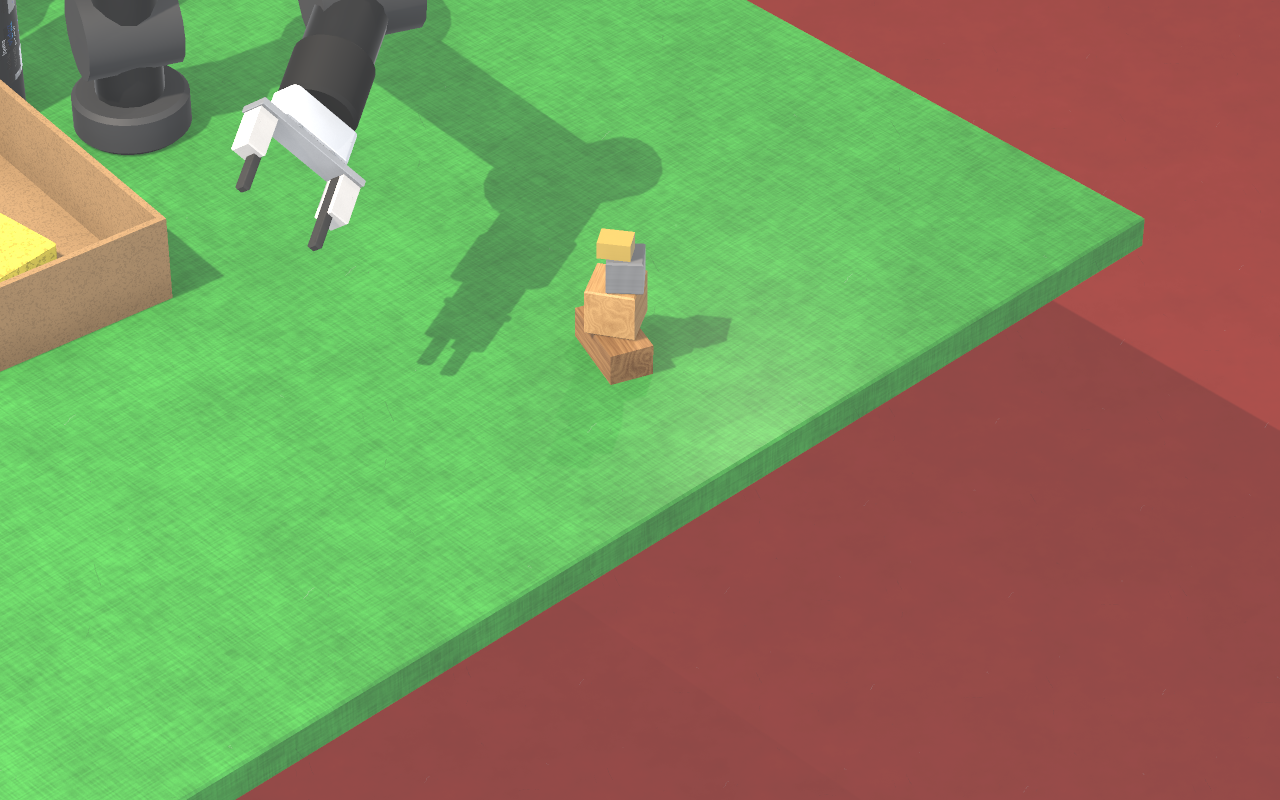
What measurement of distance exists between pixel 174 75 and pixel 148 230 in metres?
0.272

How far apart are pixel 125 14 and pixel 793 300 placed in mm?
582

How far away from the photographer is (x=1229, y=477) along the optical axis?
4304mm

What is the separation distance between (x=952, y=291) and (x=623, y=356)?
28.2 centimetres

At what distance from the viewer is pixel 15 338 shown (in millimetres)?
3116

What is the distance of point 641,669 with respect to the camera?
4.061m

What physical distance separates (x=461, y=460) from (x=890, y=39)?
2033 millimetres

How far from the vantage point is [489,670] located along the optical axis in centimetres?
405.9

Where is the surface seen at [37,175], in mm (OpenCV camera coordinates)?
(-482, -179, 3303)

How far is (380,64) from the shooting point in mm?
3461

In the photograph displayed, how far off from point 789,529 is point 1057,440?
32.3cm

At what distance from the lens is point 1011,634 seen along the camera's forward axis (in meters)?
4.105

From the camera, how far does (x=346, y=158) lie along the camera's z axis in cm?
301.6

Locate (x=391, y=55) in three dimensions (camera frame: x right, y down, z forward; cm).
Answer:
(-20.9, -28.9, 347.2)

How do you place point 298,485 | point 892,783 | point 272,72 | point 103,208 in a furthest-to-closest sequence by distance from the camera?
point 892,783, point 272,72, point 103,208, point 298,485

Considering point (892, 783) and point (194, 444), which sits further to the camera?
point (892, 783)

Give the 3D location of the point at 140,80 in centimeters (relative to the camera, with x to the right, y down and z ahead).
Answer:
(-40.3, -25.8, 333.2)

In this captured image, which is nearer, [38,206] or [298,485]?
[298,485]

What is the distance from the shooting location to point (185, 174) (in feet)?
10.930

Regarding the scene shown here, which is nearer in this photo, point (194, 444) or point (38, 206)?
point (194, 444)

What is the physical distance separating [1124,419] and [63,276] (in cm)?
158.5

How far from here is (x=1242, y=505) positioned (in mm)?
4267

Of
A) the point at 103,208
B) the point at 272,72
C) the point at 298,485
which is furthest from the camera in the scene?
the point at 272,72
